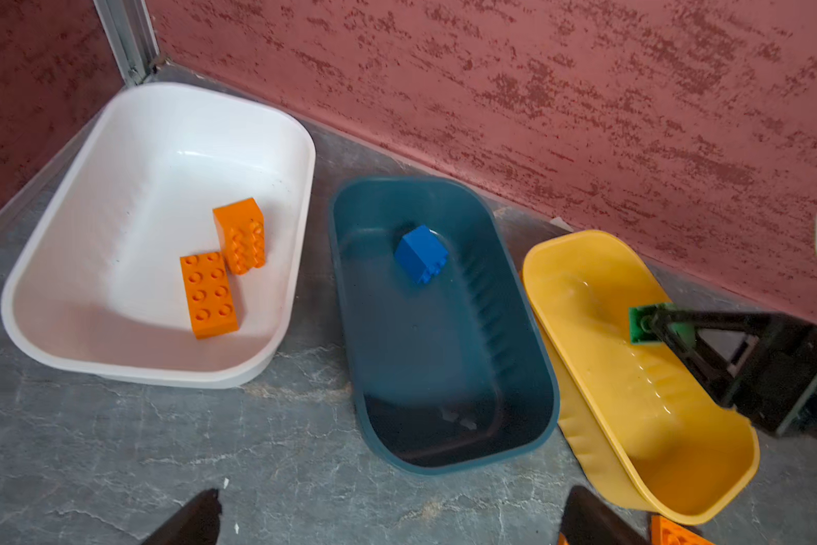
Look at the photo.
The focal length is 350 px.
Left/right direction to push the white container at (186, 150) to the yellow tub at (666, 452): right.
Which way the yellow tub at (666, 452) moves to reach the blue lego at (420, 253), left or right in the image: left.
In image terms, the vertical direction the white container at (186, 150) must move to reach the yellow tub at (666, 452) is down.
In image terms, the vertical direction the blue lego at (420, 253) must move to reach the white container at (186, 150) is up.
